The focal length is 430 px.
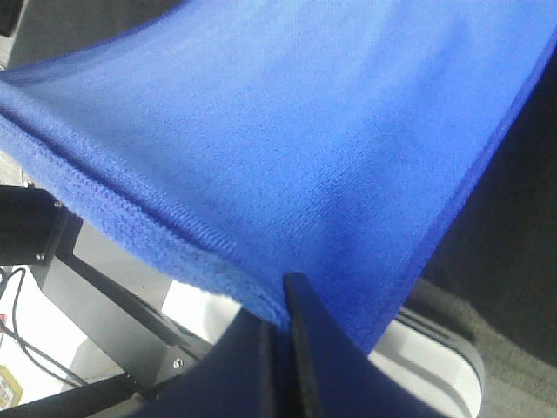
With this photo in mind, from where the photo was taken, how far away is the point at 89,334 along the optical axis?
521mm

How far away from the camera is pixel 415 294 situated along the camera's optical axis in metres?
0.370

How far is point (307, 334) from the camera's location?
8.6 cm

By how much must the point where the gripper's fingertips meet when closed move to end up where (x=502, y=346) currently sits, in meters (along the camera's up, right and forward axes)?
(-0.085, 0.172, 0.217)

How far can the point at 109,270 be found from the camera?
1.713ft

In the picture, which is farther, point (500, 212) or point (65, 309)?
point (65, 309)

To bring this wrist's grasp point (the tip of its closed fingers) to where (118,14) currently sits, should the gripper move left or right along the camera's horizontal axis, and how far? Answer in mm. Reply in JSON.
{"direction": "left", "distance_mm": 199}

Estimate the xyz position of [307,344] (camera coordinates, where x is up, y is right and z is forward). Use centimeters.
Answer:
(-2.8, 0.5, 8.2)

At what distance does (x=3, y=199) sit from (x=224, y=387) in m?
0.523

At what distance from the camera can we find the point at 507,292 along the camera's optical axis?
1.102ft

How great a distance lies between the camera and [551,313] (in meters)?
0.322

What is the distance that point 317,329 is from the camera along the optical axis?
0.088 metres

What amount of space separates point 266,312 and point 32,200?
1.732 feet

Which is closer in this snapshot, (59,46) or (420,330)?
(420,330)

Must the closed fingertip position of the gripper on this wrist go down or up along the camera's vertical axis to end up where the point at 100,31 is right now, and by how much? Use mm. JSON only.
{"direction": "up", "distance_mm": 239}

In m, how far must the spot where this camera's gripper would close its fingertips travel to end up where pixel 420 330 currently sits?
0.288

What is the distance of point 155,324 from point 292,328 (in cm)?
43.2

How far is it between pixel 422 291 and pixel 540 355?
92mm

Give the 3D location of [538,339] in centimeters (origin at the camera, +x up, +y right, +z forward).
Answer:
(-10.7, 19.2, 32.5)

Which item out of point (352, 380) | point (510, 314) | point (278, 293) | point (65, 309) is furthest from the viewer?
point (65, 309)

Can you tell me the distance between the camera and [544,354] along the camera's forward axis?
12.74 inches

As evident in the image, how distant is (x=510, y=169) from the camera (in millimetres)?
340

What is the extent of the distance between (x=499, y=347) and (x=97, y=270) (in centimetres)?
43.5

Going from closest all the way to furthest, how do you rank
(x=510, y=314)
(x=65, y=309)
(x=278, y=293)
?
(x=278, y=293), (x=510, y=314), (x=65, y=309)

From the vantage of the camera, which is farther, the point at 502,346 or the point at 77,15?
the point at 77,15

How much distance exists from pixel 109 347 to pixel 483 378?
0.391 m

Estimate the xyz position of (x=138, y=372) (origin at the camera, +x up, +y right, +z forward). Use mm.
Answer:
(-196, -153, 482)
